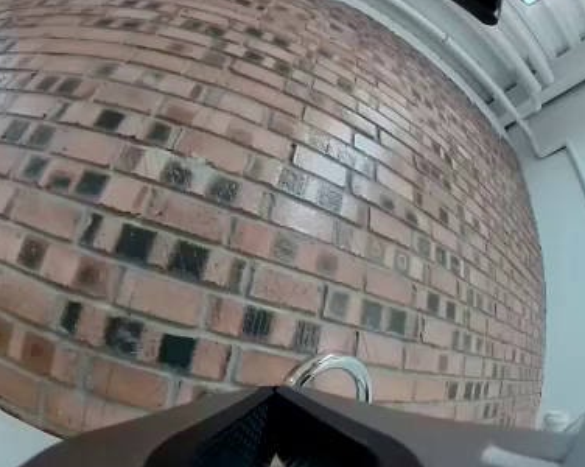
Depth-wise, which is further back, point <313, 402> or point <125, 379>? Answer in a sentence.

Checking point <313, 402> against point <125, 379>, the farther from the camera turns out to be point <125, 379>.

Estimate the camera's range to point <316, 351>. Answer in a sentence.

Seen from the camera, point <316, 351> lies at a depth of 328 millimetres.

Who is nearer to the camera, point <173, 221> or point <378, 83>? Answer in a sentence.

Between point <173, 221> and point <378, 83>, the one that comes first in depth is point <173, 221>.

What's the depth of point <164, 405> in this frame? Answer in a sentence.

Relative to the camera, point <164, 405> sits at a depth of 220 millimetres.

